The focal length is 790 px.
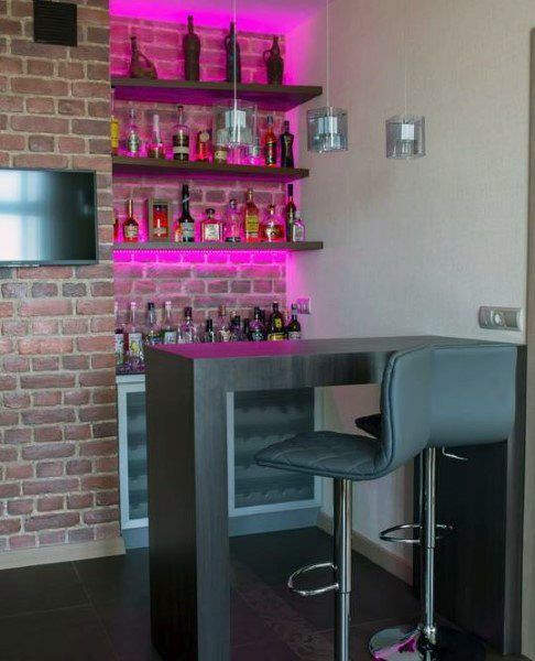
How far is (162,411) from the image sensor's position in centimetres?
253

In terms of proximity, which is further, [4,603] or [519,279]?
[4,603]

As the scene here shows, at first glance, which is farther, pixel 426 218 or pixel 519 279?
pixel 426 218

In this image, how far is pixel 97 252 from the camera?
11.9ft

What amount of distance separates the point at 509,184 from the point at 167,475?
1.50 metres

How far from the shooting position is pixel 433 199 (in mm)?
3148

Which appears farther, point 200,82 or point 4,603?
point 200,82

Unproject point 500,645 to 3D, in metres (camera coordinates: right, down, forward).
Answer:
(0.79, 1.07, 2.70)

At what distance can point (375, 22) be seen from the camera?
3.54 metres

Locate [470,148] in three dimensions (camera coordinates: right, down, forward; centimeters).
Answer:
(75, -67, 291)

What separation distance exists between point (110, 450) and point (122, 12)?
2.19 m

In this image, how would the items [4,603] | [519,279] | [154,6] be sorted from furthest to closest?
[154,6] → [4,603] → [519,279]

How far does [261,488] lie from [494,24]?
2384 millimetres

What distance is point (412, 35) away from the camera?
3.27 metres

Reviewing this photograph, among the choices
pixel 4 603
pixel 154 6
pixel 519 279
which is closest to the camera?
pixel 519 279

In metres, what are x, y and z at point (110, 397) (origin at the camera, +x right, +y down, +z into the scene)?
(-0.73, 0.31, 3.68)

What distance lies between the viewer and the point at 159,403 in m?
2.56

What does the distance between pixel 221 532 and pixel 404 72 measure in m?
2.09

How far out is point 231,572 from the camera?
3.53 metres

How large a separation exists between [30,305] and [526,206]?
2159 millimetres

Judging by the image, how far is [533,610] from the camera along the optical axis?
2643 mm

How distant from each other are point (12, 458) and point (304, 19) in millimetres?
2661

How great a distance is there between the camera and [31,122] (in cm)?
350
